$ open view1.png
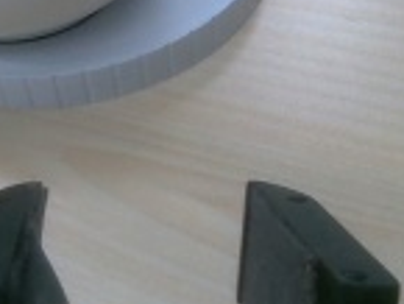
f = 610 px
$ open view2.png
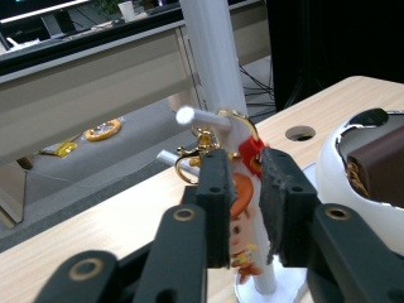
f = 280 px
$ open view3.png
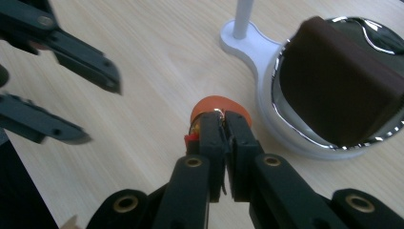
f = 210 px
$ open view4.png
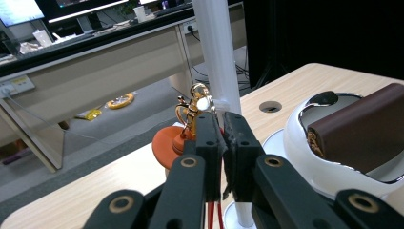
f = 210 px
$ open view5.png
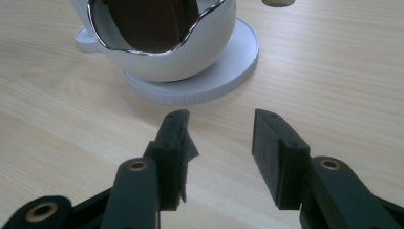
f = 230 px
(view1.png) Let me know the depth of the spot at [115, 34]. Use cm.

21.4 centimeters.

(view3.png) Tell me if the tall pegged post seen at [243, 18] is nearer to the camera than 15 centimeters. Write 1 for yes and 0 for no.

0

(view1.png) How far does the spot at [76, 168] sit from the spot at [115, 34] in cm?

5.1 centimeters.

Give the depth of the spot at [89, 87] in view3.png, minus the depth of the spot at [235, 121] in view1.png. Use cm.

9.5 centimeters.

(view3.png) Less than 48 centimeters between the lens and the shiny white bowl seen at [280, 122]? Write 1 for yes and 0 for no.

1

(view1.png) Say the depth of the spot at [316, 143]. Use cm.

20.1 centimeters.

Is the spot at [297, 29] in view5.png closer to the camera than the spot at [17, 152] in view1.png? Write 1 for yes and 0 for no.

0

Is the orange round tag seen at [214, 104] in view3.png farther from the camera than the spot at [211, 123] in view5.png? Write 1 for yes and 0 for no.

0

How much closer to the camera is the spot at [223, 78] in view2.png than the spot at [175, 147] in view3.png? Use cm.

14.0 centimeters.

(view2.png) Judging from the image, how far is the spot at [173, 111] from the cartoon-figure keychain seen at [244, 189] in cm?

224.2 centimeters.

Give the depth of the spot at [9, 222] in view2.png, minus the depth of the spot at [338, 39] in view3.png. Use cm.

135.0 centimeters.

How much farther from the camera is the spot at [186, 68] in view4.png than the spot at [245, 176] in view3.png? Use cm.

160.4 centimeters.

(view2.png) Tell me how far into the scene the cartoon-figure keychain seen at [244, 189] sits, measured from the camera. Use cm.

14.3 centimeters.

